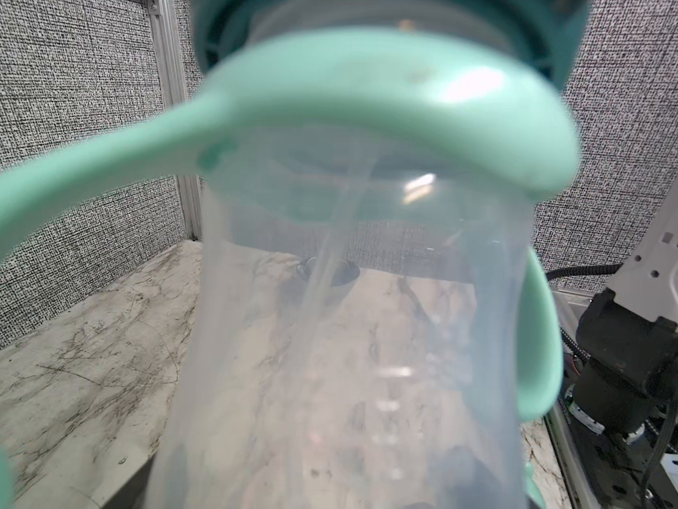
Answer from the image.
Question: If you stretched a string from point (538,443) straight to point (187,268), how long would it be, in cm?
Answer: About 58.2 centimetres, straight-line.

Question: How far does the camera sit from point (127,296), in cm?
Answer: Looks like 50.8 centimetres.

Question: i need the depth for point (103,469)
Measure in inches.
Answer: 10.9 inches, roughly.

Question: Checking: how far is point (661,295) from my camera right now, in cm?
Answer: Roughly 28.6 centimetres from the viewpoint.

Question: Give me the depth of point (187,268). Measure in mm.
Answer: Roughly 598 millimetres from the viewpoint.

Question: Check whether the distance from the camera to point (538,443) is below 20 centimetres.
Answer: no

